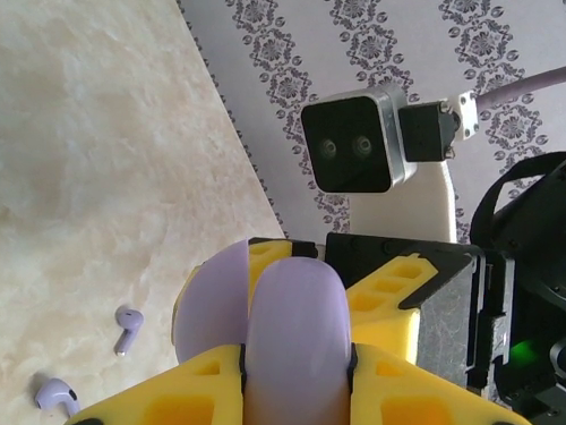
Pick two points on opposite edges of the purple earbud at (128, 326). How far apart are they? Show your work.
True size ~ 2.6 cm
Edges: (128, 348), (129, 310)
Size in the image = sqrt((129 - 128)**2 + (348 - 310)**2) = 38 px
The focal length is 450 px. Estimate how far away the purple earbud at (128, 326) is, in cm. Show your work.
Depth = focal length * true size / size in the image = 450 * 2.6 / 38 = 30.8 cm
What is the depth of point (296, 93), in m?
0.665
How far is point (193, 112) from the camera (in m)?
0.521
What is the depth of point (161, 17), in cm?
53.3
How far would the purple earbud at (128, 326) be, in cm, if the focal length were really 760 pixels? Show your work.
Depth = focal length * true size / size in the image = 760 * 2.6 / 38 = 52.0 cm
